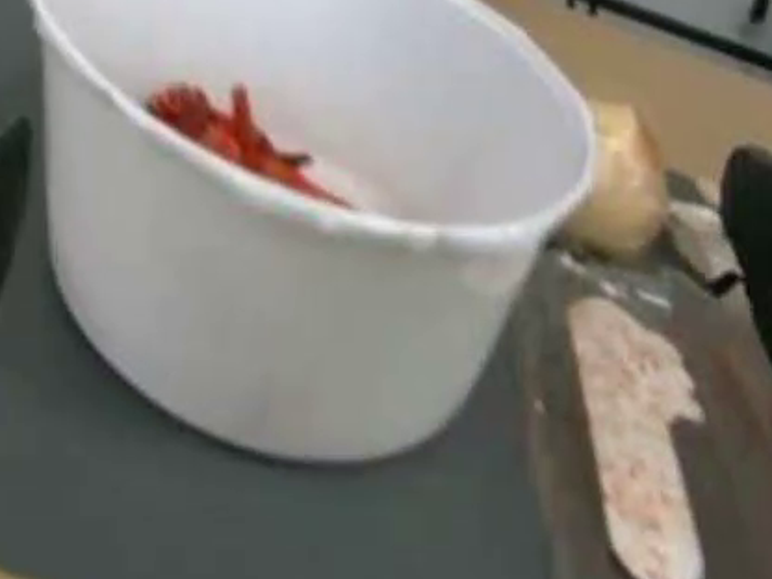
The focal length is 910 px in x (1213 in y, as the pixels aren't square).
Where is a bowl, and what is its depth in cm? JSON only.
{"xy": [307, 329], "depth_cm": 29.4}
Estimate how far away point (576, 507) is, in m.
0.351
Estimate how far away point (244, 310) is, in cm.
29.1
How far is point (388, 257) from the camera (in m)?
0.281
